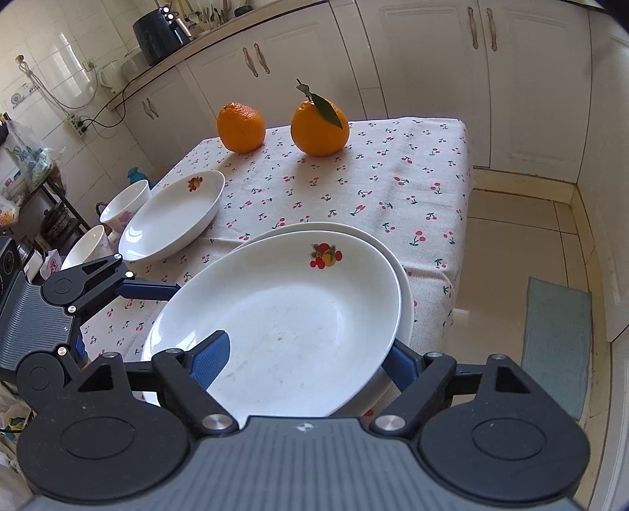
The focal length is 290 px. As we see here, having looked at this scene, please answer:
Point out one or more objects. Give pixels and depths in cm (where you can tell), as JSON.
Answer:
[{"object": "grey mat", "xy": [556, 346]}, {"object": "table", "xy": [413, 177], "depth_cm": 30.0}]

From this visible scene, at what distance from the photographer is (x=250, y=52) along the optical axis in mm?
907

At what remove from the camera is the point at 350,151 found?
0.37 meters

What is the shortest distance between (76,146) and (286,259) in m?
1.94

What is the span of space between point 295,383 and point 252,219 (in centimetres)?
23.3

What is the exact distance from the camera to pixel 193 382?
7.2cm

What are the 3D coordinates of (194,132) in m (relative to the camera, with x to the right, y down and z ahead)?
(-0.602, -0.755, 1.405)

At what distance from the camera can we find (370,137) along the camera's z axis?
1.259ft

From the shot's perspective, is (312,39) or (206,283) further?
(312,39)

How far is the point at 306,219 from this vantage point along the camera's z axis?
0.31m

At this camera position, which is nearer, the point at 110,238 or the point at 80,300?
the point at 80,300

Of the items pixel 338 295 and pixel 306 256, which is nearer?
pixel 338 295

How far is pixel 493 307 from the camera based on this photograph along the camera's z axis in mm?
696

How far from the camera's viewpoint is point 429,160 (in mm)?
311

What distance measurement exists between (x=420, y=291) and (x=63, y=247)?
5.769 ft

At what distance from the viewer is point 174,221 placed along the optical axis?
407 millimetres

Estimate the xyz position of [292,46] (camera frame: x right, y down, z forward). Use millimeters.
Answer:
(-44, -807, 832)

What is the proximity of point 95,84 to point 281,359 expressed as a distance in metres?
2.14
